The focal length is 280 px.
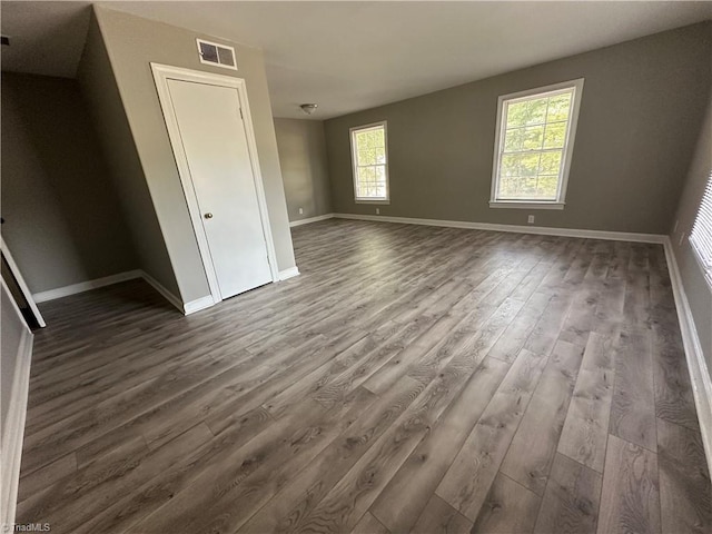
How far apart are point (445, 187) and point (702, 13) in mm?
3415

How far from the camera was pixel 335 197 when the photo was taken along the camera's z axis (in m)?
7.95

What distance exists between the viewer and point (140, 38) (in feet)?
7.43

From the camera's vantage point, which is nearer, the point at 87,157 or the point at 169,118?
the point at 169,118

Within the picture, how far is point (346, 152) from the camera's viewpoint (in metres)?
7.19

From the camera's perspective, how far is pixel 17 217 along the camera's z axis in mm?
3250

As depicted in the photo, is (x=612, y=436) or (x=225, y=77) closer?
(x=612, y=436)

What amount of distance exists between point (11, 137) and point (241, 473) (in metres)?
4.52

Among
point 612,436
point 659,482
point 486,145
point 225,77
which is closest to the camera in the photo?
point 659,482

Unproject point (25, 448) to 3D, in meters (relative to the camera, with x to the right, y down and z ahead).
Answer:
(-1.76, 0.97, 1.48)

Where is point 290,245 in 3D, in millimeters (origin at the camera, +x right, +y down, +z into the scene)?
(-864, -288, 3691)

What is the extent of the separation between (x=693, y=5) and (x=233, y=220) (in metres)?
5.03

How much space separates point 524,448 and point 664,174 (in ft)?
14.4

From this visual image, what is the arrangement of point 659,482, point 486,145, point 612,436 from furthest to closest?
point 486,145
point 612,436
point 659,482

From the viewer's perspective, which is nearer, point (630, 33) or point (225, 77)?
point (225, 77)

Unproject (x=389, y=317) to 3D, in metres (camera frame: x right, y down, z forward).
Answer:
(0.30, 0.45, 2.49)

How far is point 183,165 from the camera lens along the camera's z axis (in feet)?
8.59

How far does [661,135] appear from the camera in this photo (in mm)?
3465

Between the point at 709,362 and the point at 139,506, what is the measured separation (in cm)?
286

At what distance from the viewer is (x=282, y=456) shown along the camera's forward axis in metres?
1.33

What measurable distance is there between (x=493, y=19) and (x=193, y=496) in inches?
168

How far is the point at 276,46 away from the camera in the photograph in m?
2.96

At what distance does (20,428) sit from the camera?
1.57 meters
